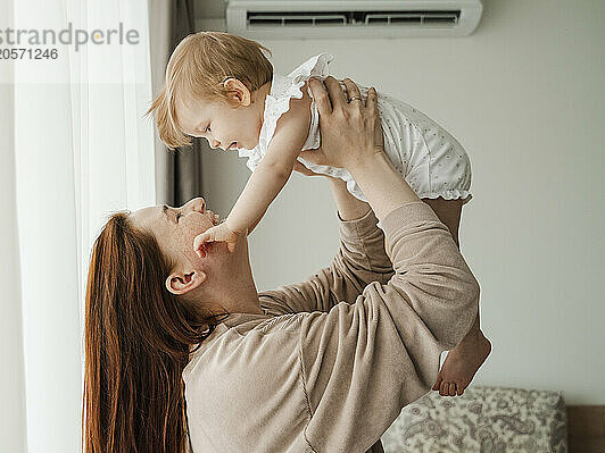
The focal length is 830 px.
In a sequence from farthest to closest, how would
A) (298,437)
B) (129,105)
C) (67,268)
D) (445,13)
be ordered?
(445,13) > (129,105) > (67,268) > (298,437)

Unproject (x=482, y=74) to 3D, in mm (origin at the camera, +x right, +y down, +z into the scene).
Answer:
(730, -617, 3353)

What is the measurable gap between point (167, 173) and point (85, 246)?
2.98 ft

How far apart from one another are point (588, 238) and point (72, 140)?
2.42 m

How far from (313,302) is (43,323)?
0.51m

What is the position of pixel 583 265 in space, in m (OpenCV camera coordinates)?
(1.15, 0.16, 3.37)

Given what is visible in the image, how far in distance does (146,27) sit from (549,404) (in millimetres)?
2017

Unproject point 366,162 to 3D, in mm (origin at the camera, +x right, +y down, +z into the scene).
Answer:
(98, -97, 1266)

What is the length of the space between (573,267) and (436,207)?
2.07m

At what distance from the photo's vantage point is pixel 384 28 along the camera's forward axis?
10.6 ft

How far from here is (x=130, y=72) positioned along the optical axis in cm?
227

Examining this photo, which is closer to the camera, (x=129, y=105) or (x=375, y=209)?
(x=375, y=209)

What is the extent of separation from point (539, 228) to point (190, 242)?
2.33 meters

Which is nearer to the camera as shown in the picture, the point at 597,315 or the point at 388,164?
the point at 388,164

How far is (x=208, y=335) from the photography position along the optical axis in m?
1.28

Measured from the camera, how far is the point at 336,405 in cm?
113

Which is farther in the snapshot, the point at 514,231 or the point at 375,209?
the point at 514,231

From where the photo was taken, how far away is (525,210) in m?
3.36

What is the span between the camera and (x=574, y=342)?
11.1ft

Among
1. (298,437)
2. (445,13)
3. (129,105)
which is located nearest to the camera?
(298,437)

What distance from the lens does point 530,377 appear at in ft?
11.0

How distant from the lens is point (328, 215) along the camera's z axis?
3.35m

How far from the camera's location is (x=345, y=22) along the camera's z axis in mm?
3211
